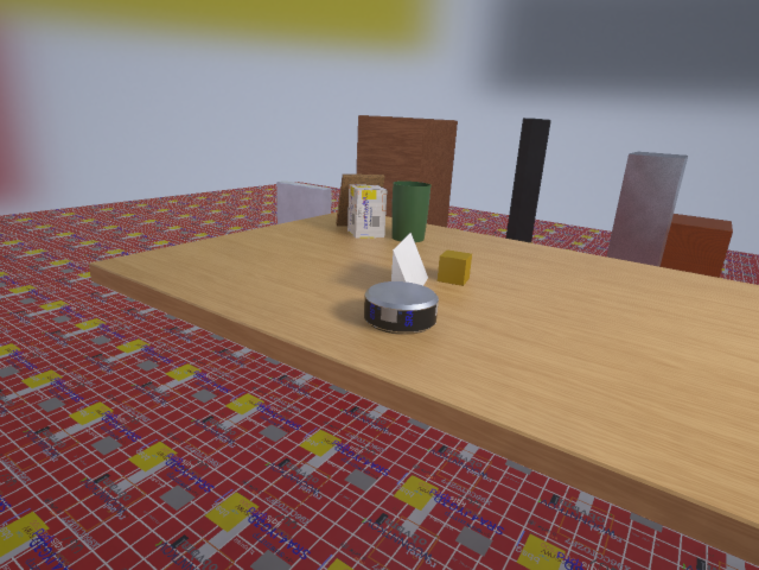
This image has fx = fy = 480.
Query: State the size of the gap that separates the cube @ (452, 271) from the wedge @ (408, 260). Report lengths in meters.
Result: 0.015 meters.
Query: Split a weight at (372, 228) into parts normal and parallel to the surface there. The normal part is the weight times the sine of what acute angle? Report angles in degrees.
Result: 0 deg.
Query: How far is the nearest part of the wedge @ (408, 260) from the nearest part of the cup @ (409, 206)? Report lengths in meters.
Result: 0.195 meters.
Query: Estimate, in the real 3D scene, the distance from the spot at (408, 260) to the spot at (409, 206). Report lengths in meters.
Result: 0.258 meters.
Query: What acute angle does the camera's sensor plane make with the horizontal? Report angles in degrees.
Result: 71 deg.
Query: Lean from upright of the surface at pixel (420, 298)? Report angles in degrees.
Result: 88 deg.
